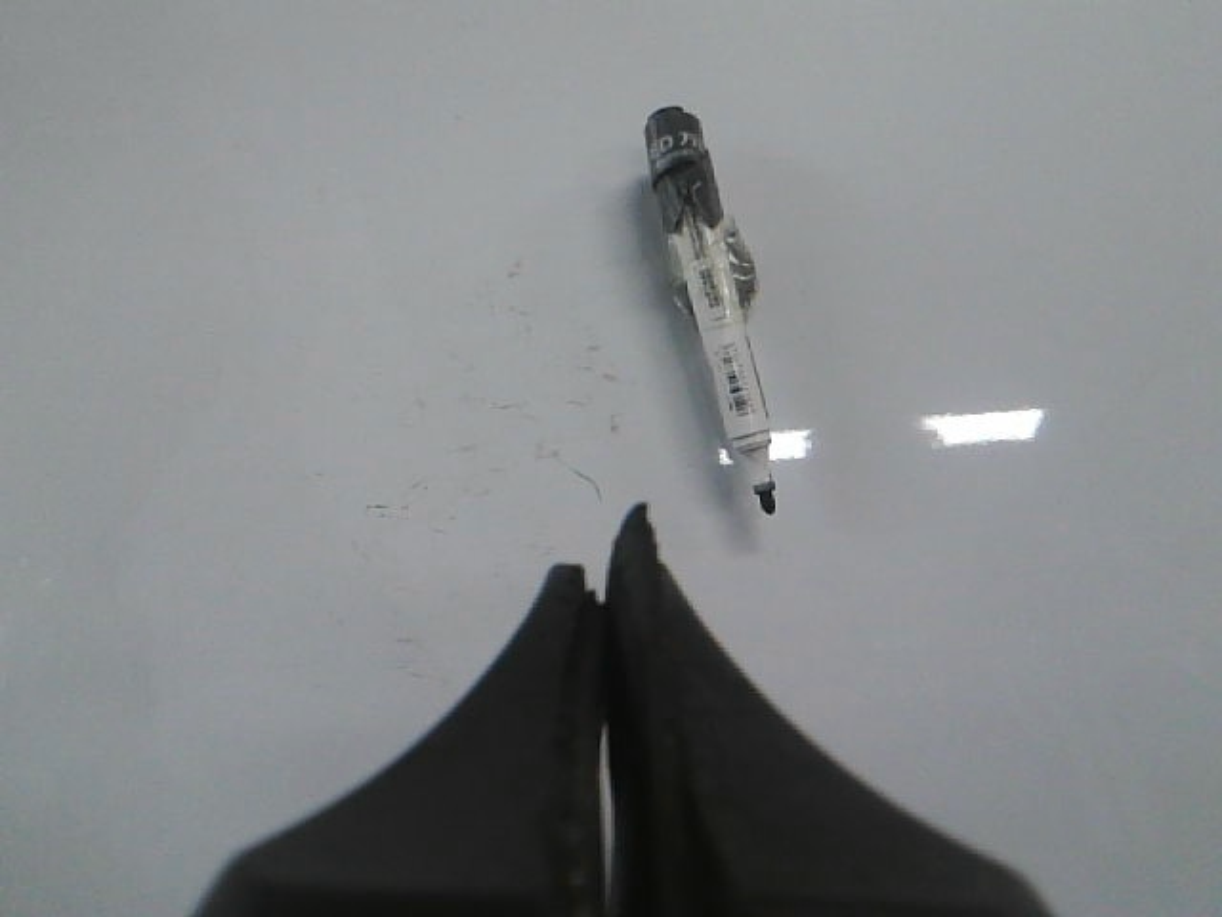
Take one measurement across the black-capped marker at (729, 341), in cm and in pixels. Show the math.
Actual span ~ 13.9 cm
Edges: (671, 107), (772, 515)
Span in pixels = sqrt((772 - 671)**2 + (515 - 107)**2) = 420 px
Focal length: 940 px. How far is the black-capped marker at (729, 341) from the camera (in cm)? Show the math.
Distance from the camera = focal length * actual span / span in pixels = 940 * 13.9 / 420 = 31.1 cm
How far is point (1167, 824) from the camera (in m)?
0.293
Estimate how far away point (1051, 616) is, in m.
0.305
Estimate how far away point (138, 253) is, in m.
0.354
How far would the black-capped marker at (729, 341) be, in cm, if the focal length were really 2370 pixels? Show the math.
Distance from the camera = focal length * actual span / span in pixels = 2370 * 13.9 / 420 = 78.4 cm
